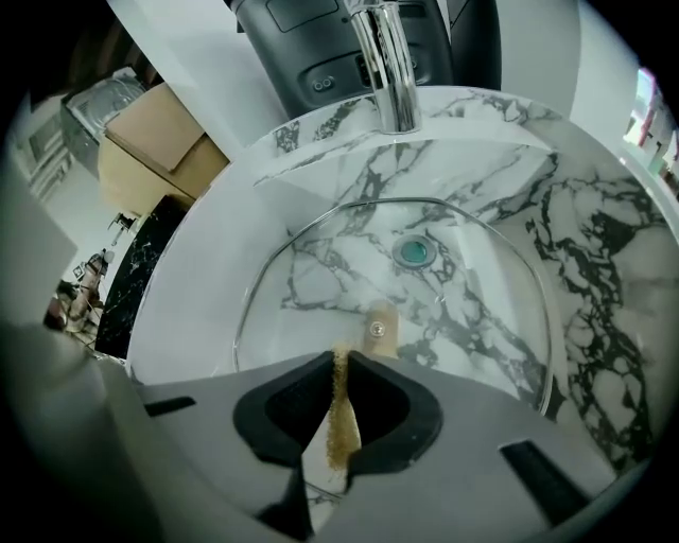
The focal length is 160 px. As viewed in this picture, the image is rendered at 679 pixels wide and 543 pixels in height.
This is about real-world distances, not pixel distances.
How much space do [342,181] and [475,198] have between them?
0.559ft

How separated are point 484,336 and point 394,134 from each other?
0.240 metres

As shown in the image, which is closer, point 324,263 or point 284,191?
point 284,191

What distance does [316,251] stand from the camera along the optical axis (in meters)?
0.267

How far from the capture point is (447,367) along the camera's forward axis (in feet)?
0.438

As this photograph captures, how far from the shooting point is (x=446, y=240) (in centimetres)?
20.0

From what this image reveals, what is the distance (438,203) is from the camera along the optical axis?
178 millimetres

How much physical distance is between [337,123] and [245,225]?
182 mm

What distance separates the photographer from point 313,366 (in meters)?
0.082

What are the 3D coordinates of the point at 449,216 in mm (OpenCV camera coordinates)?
(150, -78, 192)

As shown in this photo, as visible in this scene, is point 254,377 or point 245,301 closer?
point 254,377

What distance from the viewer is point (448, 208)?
7.13 inches

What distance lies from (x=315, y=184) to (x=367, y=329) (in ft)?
0.591

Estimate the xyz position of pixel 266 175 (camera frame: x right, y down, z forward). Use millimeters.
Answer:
(-103, -134, 190)

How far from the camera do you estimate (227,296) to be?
154 millimetres

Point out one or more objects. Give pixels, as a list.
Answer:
- faucet (390, 63)
- thin brown strip (341, 420)
- glass lid (351, 276)

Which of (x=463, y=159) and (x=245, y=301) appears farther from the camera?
(x=245, y=301)

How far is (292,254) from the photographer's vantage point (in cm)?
27.6
